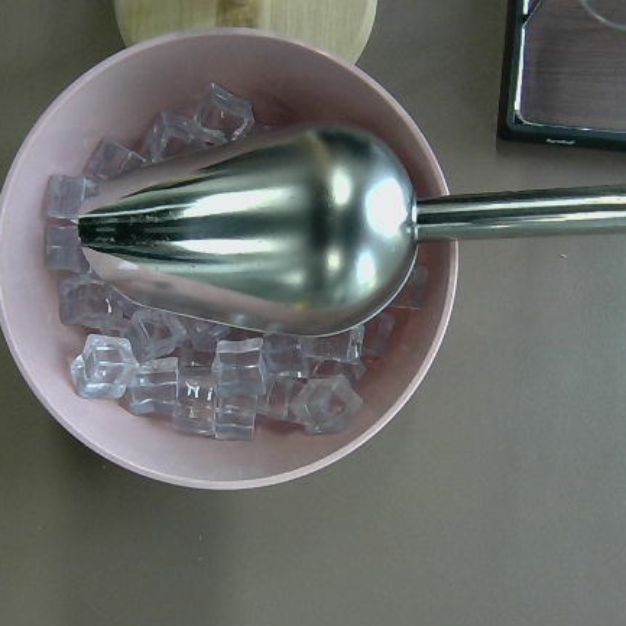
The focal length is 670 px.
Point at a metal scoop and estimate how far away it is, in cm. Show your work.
Pixel: (292, 234)
Opposite edges: (362, 132), (388, 302)
Apparent span = sqrt((388 - 362)^2 + (302 - 132)^2) = 172 px
Real span ≈ 7.2 cm
Depth = focal length * real span / apparent span = 670 * 7.2 / 172 = 28.0 cm
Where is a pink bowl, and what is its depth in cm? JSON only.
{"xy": [295, 83], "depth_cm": 31.1}
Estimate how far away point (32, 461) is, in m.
0.380
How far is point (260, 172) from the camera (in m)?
0.278
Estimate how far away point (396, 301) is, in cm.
32.3
